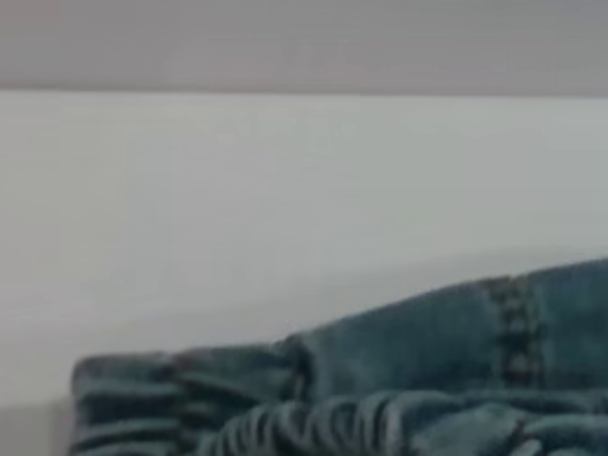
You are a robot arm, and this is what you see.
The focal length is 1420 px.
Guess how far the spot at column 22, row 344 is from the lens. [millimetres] It's about 288 mm away.
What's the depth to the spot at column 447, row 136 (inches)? 14.2 in from the camera.
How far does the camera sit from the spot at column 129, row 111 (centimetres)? The camera is 34.3 cm from the spot at column 129, row 111.
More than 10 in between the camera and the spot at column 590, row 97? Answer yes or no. yes
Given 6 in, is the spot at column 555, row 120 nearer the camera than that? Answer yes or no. no
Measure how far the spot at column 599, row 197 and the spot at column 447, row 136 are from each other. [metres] Somewhere around 0.041 m.
